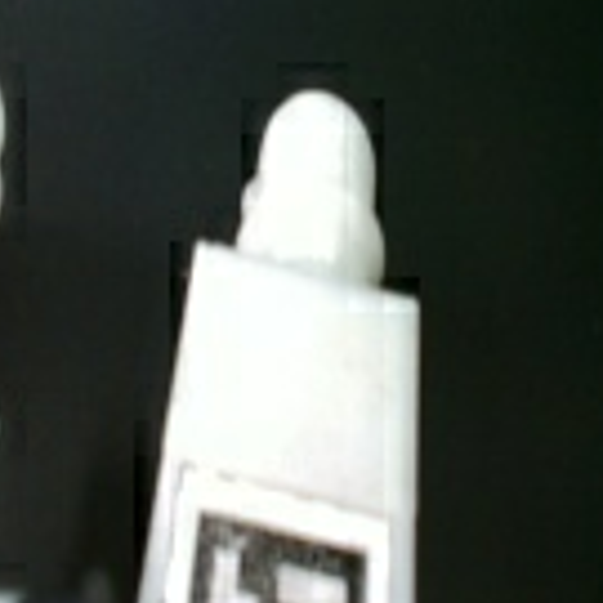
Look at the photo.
I'd like to know which is nearer the camera: pixel (33,408) or the point at pixel (297,515). -> The point at pixel (297,515)
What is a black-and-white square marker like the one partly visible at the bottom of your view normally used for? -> If it is a printed marker or code, it is normally used so that a camera can identify or locate the thing it is on.
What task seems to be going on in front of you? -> Unclear from this view alone
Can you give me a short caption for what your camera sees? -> A white, box-like object with a rounded knob on its end, against a dark background.
What's the z-distance of pixel (573,145) from the camera? -> 15.2 centimetres
